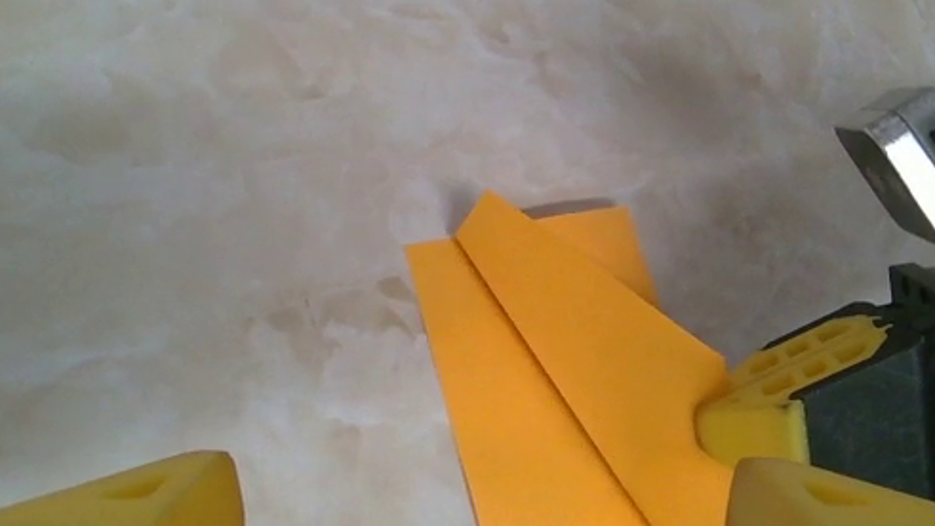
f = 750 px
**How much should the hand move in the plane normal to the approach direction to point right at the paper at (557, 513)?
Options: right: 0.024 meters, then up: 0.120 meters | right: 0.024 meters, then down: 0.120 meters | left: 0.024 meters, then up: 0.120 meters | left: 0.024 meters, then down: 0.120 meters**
right: 0.024 meters, then down: 0.120 meters

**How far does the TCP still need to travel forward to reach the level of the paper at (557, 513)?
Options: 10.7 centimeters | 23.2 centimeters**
10.7 centimeters

